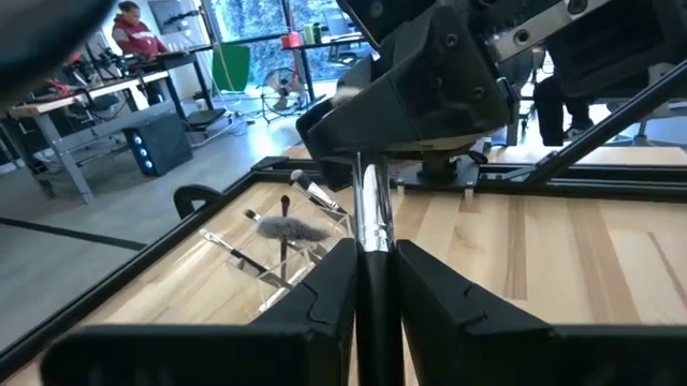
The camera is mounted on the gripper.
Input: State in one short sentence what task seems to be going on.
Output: The robot seems to be moving makeup brushes into or out of a clear holder.
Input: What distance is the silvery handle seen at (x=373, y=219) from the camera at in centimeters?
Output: 10.7 cm
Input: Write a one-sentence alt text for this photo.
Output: A robot gripper holds a brush upright above a wooden tabletop, with more brushes in a clear holder and a workshop-like room behind.
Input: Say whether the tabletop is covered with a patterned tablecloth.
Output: No, it's bare wood.
